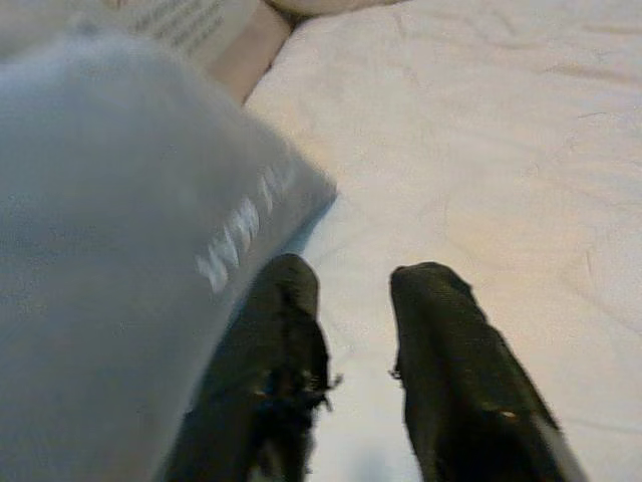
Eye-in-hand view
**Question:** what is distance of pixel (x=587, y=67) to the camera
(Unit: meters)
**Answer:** Pixel (x=587, y=67) has a depth from the camera of 0.485 metres.

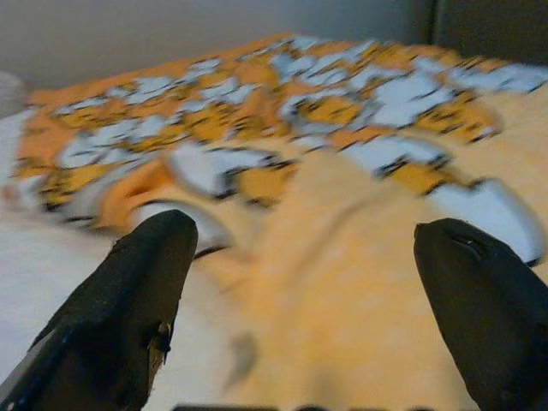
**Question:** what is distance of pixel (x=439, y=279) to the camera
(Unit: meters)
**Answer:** Pixel (x=439, y=279) has a depth from the camera of 0.089 metres.

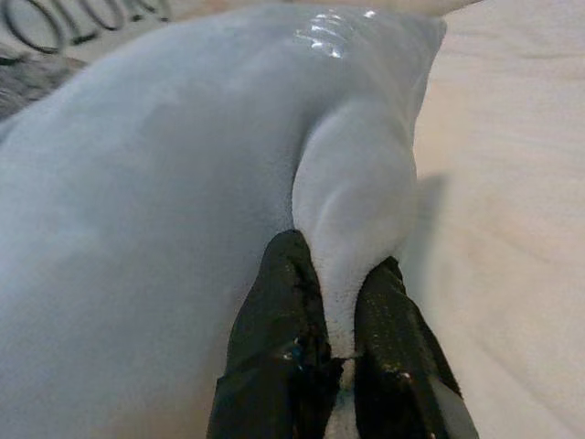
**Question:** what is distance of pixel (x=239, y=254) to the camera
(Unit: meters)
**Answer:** Pixel (x=239, y=254) has a depth from the camera of 0.096 metres.

